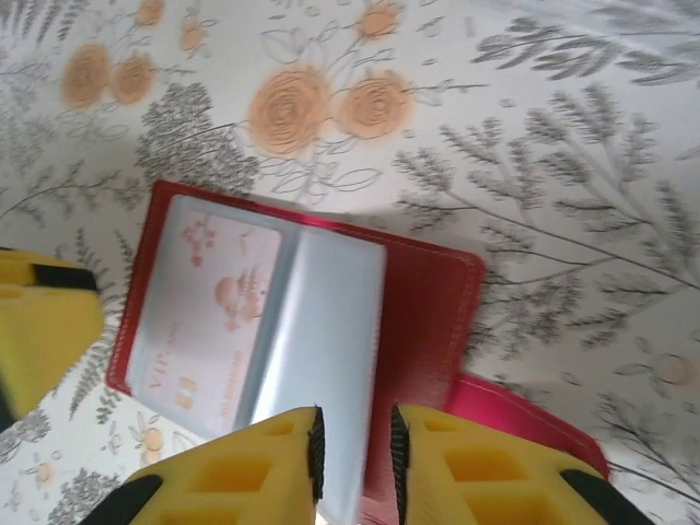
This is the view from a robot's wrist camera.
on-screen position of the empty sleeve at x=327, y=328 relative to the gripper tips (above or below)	above
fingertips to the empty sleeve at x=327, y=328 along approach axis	6.5 cm
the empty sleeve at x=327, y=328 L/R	left
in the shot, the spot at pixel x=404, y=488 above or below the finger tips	below
